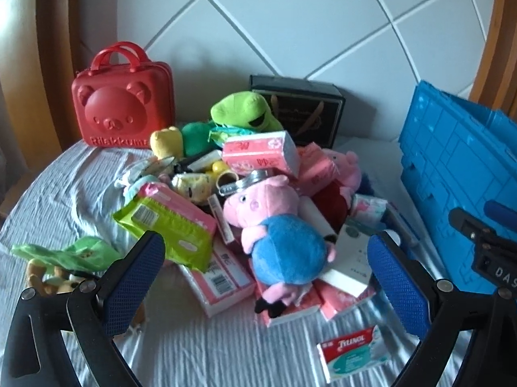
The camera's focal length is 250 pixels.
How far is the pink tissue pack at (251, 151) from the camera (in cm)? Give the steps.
Actual size ≈ 13.2 cm
Edges: (222, 150), (298, 154)
Apparent size = √((298 − 222)² + (154 − 150)²) = 76 px
Distance = focal length × actual size / apparent size = 250 × 13.2 / 76 = 43.4 cm
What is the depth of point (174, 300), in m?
0.338
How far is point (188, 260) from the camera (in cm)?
32.3
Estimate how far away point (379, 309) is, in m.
0.351
